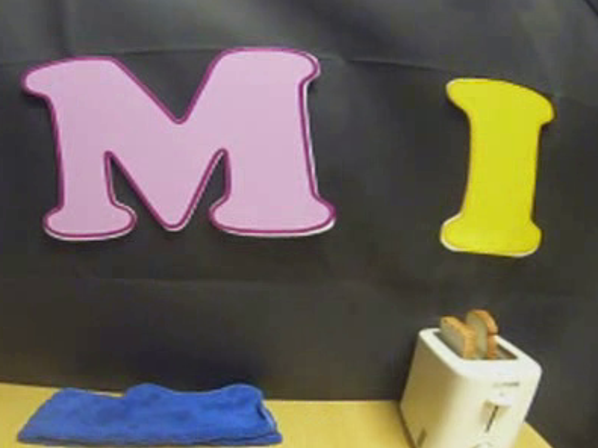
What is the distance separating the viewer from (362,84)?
25.59 inches

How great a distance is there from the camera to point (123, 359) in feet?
2.24

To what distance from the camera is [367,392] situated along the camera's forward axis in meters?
0.75

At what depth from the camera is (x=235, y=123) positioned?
636mm

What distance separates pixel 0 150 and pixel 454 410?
0.74 m

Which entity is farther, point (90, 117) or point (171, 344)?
point (171, 344)

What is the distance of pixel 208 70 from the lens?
2.045ft

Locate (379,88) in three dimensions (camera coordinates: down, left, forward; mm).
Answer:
(-207, -129, 653)

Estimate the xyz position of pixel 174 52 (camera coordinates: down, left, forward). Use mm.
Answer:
(-267, 143, 614)

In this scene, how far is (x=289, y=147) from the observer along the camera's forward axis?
64.8cm

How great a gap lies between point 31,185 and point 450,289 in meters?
0.64

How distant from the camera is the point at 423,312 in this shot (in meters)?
0.72

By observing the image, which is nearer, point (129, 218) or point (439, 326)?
point (129, 218)

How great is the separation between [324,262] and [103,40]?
45.8cm

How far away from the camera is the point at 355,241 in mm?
680

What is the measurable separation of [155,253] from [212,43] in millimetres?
344

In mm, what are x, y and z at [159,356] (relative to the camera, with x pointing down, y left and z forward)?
(229, 206, 688)

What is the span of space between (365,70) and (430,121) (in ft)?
0.38

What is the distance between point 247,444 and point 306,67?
1.889 feet

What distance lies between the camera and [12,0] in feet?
1.85

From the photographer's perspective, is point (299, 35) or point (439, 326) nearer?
point (299, 35)
